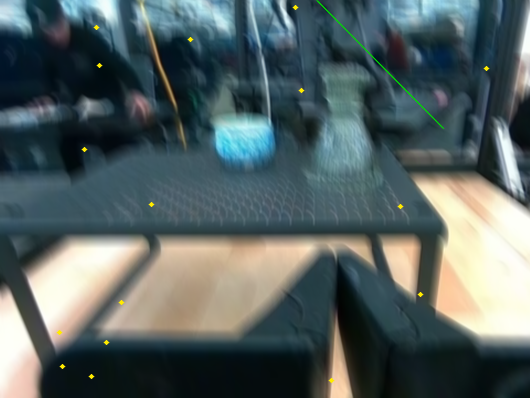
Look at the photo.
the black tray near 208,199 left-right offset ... Left 8.4 cm.
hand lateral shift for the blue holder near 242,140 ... Left 6.9 cm.
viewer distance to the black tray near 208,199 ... 29.0 cm.
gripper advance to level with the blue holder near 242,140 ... 27.4 cm.
